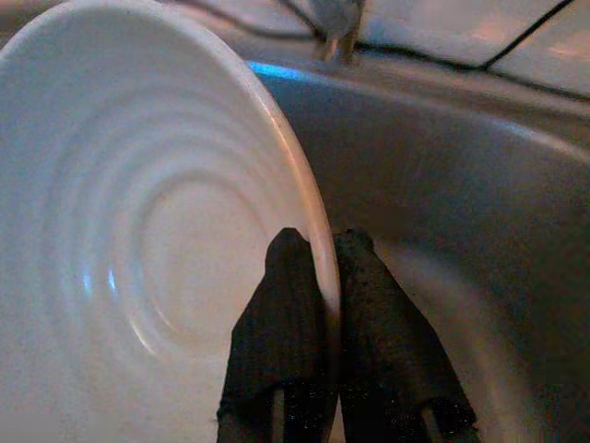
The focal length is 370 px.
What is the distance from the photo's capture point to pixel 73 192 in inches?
5.87

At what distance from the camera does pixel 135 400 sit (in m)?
0.14

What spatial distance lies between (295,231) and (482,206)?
0.955 feet

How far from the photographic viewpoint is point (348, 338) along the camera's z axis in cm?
6.7

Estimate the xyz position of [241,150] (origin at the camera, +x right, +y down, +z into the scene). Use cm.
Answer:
(-1.7, -2.0, 11.4)

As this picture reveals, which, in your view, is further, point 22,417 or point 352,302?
point 22,417

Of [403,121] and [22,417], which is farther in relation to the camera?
[403,121]

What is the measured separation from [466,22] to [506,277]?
0.814 ft

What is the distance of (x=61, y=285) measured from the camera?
0.16m

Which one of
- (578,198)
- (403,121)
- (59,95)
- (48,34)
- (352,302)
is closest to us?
(352,302)

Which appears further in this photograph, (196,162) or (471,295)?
(471,295)

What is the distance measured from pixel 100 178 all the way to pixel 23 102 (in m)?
0.04

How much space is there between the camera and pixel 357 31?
0.35 m

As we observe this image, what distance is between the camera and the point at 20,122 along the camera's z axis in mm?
132

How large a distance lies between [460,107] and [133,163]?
0.28m

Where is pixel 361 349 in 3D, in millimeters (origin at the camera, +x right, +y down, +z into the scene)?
(11, 22, 62)

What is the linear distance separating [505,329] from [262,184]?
0.29m

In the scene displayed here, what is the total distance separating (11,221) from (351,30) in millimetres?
294

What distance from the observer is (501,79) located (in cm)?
37.4

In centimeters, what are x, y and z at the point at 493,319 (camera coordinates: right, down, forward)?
(17.5, 9.1, 32.4)

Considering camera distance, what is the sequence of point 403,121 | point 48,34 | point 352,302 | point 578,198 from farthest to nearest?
point 403,121, point 578,198, point 48,34, point 352,302

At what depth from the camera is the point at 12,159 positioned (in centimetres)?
13.8

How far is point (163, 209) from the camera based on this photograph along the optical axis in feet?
0.47
